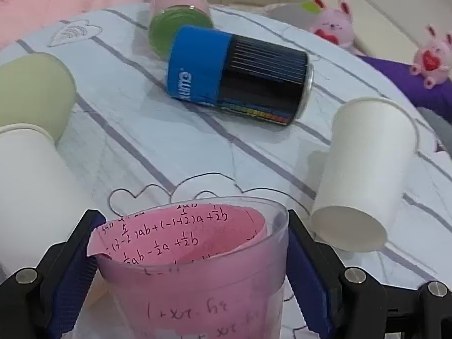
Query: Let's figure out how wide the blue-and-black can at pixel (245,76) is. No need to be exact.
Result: About 6 cm.
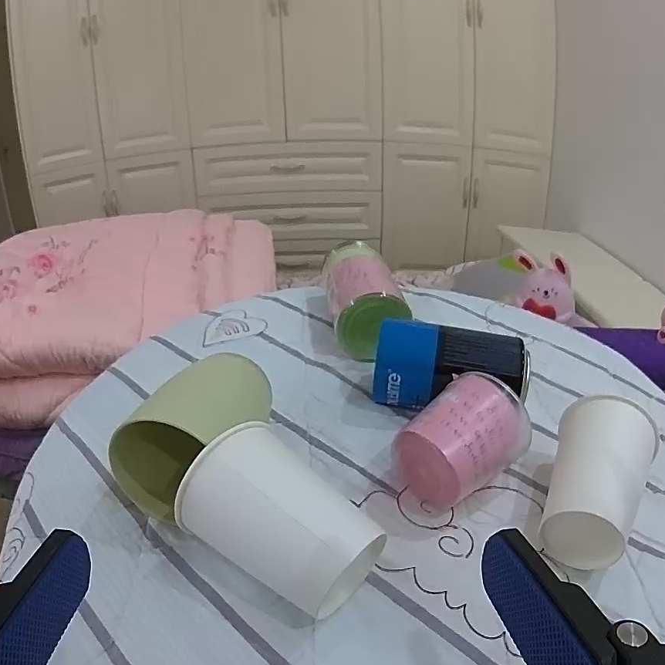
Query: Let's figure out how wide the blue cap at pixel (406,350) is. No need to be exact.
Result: About 4 cm.
